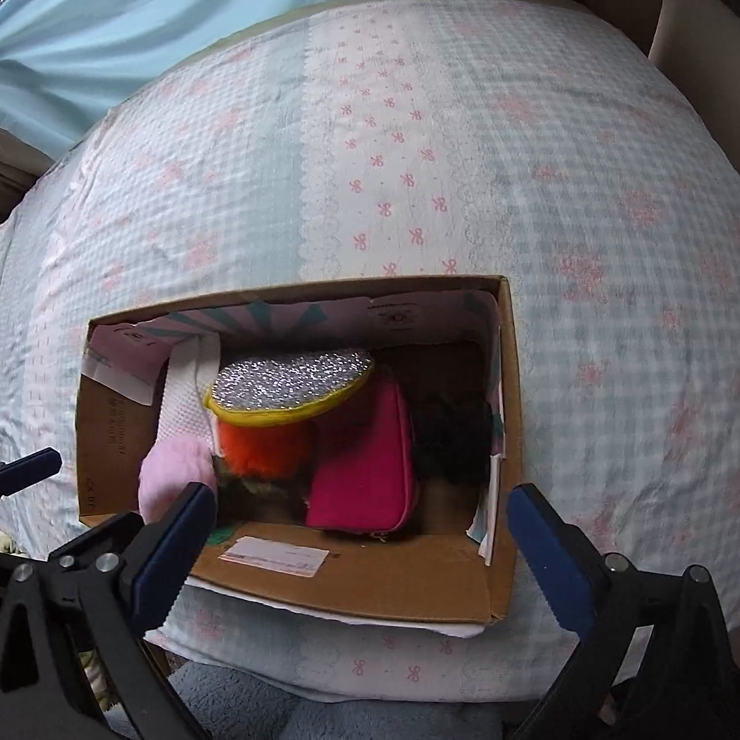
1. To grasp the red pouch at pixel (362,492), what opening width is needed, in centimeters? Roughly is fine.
6 cm
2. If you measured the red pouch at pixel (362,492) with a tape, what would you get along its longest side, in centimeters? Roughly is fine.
10 cm
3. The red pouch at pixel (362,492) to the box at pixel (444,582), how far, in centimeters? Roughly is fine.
7 cm
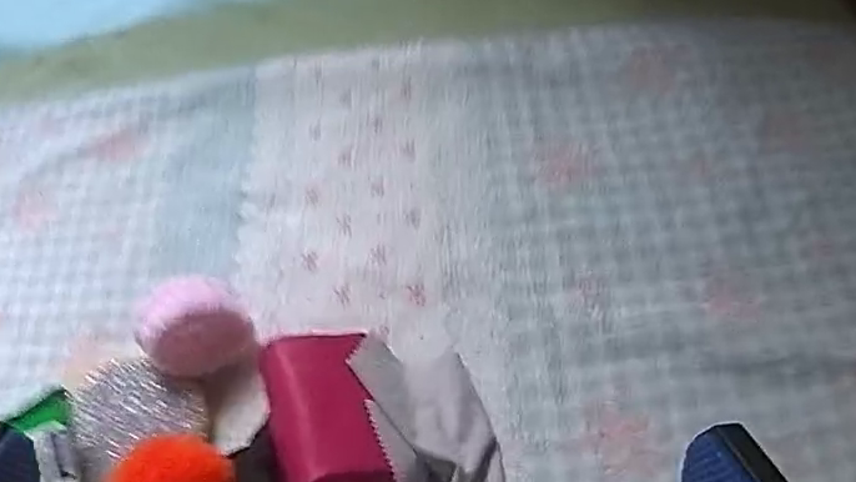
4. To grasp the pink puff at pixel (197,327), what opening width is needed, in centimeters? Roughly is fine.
7 cm
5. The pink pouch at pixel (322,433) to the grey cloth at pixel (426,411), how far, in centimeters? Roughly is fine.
8 cm
